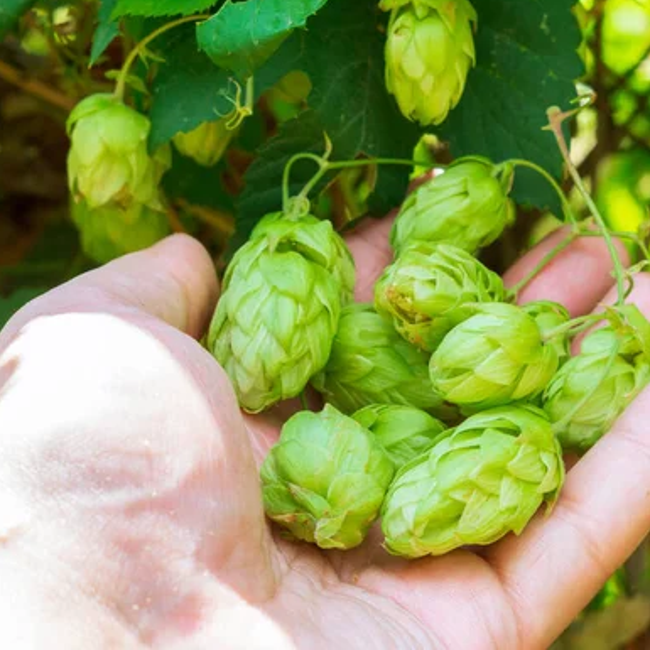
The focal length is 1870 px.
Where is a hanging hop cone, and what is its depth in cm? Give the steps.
Location: (281, 308)
Opposite edges: (245, 409), (311, 216)
Apparent size = √((311 - 245)² + (409 - 216)²) = 204 px
Physical size ≈ 4.0 cm
Distance = focal length × physical size / apparent size = 1870 × 4.0 / 204 = 36.7 cm
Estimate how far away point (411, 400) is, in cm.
38.2
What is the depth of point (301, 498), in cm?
34.7
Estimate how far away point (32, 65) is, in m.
0.475
